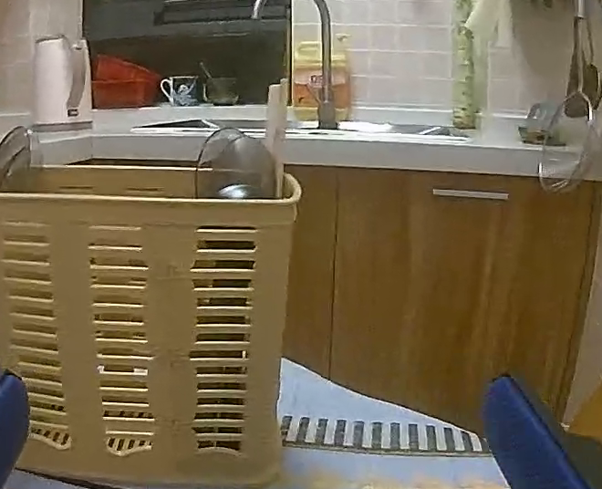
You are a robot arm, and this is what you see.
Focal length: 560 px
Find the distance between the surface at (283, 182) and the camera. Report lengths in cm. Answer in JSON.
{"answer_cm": 27.7}
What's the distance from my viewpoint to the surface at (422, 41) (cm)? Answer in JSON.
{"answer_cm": 149.4}
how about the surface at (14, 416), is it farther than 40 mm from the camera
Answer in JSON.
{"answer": true}
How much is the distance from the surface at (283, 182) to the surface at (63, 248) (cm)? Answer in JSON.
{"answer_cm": 11.2}
